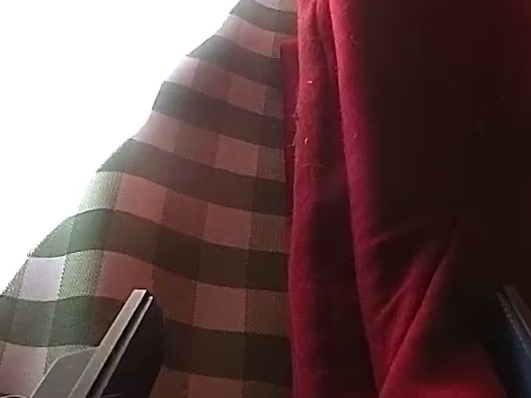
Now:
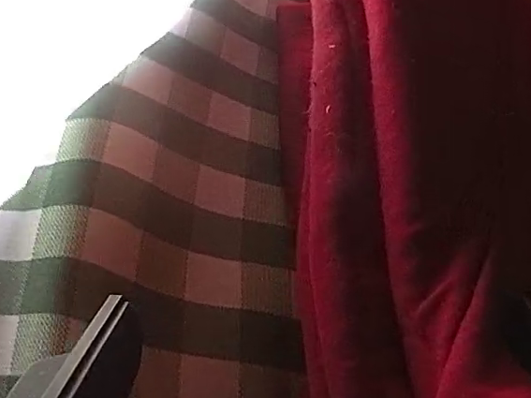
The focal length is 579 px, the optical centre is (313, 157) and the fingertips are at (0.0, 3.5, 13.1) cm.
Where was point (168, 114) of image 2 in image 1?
[174, 161]
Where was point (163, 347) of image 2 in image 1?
[175, 368]
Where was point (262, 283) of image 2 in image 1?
[265, 307]
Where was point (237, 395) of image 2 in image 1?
out of view
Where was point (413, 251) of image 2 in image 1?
[375, 263]
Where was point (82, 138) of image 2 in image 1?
[101, 190]
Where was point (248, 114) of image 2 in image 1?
[256, 152]
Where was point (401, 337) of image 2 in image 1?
[367, 345]
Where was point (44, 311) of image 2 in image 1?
[70, 343]
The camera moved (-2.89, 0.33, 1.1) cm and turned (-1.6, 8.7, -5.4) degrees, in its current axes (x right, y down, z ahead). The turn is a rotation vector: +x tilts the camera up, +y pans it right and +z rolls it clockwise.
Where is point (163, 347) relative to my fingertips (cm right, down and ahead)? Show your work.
Match in image 1: (175, 368)
Lens distortion: large, but it has little effect on this depth
Without the rotation = (175, 368) rotated by (1.6, -8.7, 5.4) degrees = (60, 342)
Shift in x = 60 - 163 = -103 px
Pixels from centre = 60 - 313 = -253 px
Depth = (focal length * move right - pixels from centre * move ahead) / shift = (579 * (-2.89) - (-253) * 1.1) / (-103) = (-1673.31 - (-278.3)) / (-103) = -1395.01 / (-103) = 13.5 cm
Right of the camera ~ -3.7 cm
Down from the camera ~ 4.7 cm
From the fingertips = (right, down, depth) - fingertips = (-3.7, 4.7, 13.5) - (0.0, 3.5, 13.1) = (-3.7, 1.2, 0.4) cm
Between the fingers? maybe
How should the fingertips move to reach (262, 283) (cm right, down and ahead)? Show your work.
Match in image 1: (265, 307)
Lens distortion: small
Without the rotation = (265, 307) rotated by (1.6, -8.7, 5.4) degrees = (162, 284)
Shift in x = 162 - 262 = -100 px
Pixels from centre = 162 - 313 = -151 px
Depth = (focal length * move right - pixels from centre * move ahead) / shift = (579 * (-2.89) - (-151) * 1.1) / (-100) = (-1673.31 - (-166.1)) / (-100) = -1507.21 / (-100) = 15.1 cm
Right of the camera = (x - centre x) * depth / focal length = (262 - 313) * 15.1 / 579 = -1.3 cm
Down from the camera = (y - centre y) * depth / focal length = (283 - 157) * 15.1 / 579 = 3.3 cm
From the fingertips = (right, down, depth) - fingertips = (-1.3, 3.3, 15.1) - (0.0, 3.5, 13.1) = (-1.3, -0.2, 2.0) cm
Between the fingers? no
